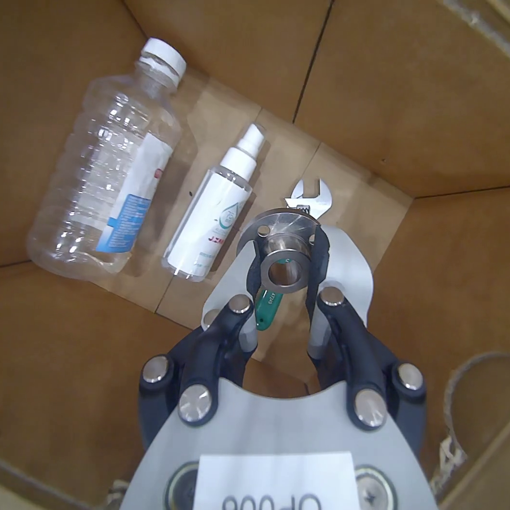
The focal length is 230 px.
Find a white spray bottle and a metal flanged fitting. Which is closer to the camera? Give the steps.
White spray bottle: at (215, 213), depth: about 18.2 cm
Metal flanged fitting: at (283, 262), depth: about 12.5 cm
Compare the depths: 12.5 < 18.2
Closer: metal flanged fitting
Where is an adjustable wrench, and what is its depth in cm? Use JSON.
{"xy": [319, 204], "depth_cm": 21.4}
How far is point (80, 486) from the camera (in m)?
0.085
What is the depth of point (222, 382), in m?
0.065
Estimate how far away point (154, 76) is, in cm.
16.2
